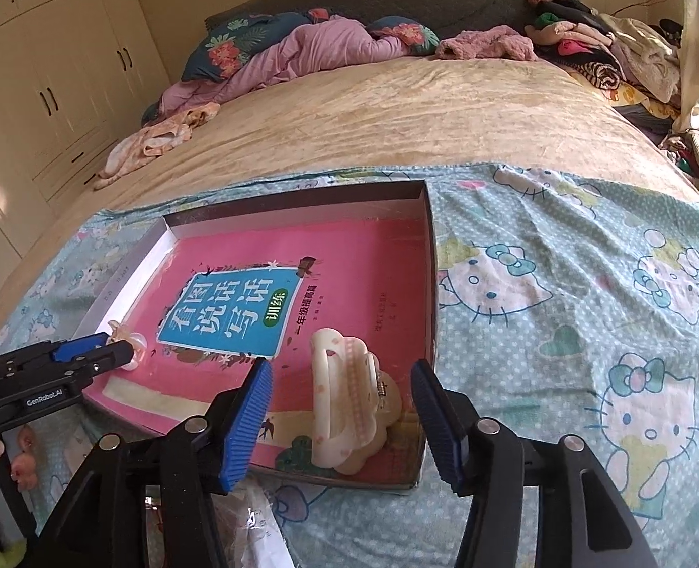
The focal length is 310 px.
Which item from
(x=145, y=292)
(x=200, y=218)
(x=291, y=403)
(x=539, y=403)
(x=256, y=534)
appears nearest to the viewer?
(x=256, y=534)

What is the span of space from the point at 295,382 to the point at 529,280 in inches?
6.93

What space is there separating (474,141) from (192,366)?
17.00 inches

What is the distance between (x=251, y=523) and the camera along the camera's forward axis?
0.108 m

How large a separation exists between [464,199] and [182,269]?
0.294m

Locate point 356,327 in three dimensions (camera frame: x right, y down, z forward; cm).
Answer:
(0.5, 2.8, 20.0)

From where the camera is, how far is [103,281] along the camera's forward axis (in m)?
0.313

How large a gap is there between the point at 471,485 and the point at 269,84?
5.019 feet

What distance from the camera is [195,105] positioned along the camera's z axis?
1118 millimetres

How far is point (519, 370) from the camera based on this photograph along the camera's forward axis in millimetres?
155

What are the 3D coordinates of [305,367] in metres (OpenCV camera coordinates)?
(-0.027, 0.052, 0.187)

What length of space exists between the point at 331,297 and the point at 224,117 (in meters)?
0.948

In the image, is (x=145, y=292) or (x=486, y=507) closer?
(x=486, y=507)

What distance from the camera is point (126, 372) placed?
207mm

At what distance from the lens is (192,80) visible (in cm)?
102.6

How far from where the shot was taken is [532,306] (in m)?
0.182

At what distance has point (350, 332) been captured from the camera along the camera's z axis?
19.8 cm

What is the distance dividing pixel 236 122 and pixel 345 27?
78.3 cm

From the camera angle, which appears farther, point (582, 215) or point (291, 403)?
point (582, 215)

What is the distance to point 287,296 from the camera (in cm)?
22.8

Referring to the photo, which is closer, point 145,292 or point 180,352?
point 180,352

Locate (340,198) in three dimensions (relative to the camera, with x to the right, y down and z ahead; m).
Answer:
(-0.008, -0.077, 0.273)

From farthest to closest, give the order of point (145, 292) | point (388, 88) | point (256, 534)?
point (388, 88), point (145, 292), point (256, 534)
